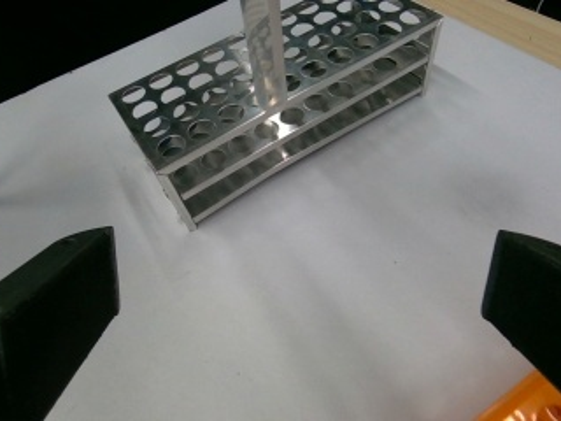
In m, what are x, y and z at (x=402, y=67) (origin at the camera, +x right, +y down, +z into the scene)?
(0.098, -0.115, 0.312)

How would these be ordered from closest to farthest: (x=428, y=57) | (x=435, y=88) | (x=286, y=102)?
(x=286, y=102) → (x=428, y=57) → (x=435, y=88)

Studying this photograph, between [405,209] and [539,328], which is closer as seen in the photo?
[539,328]

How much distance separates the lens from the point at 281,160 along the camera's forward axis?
305 millimetres

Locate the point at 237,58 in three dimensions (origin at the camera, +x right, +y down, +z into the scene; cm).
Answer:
(-3.4, -11.7, 29.3)

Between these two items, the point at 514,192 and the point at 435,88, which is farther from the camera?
the point at 435,88

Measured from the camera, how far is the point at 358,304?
9.81 inches

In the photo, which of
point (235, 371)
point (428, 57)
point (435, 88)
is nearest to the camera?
point (235, 371)

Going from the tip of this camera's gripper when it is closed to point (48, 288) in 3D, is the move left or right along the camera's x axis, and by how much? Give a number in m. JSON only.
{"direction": "left", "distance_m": 0.043}

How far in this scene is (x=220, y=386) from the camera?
22.9 centimetres

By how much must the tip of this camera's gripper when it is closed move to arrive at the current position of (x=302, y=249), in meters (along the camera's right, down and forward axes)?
(0.013, 0.020, 0.164)

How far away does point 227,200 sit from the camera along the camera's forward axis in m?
0.296

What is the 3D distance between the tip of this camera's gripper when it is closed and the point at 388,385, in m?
0.153

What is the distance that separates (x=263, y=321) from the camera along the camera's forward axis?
24.9cm

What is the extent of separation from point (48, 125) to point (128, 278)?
0.227 meters

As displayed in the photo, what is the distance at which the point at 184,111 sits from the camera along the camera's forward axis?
0.886 ft

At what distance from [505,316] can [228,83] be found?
240 millimetres

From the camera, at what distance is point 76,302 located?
7.2 cm

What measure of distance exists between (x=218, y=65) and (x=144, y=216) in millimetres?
135

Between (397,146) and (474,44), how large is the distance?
6.22 inches

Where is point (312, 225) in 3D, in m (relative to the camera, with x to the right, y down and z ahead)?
(0.024, 0.011, 0.287)

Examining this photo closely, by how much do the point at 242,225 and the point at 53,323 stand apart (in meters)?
0.229

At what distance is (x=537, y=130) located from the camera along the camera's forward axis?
31.4 centimetres

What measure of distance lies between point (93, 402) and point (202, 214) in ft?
0.471

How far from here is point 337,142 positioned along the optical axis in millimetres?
331

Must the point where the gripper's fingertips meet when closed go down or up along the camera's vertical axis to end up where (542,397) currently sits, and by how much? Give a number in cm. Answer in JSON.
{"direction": "down", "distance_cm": 7.2}

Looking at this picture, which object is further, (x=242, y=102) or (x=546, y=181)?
(x=546, y=181)
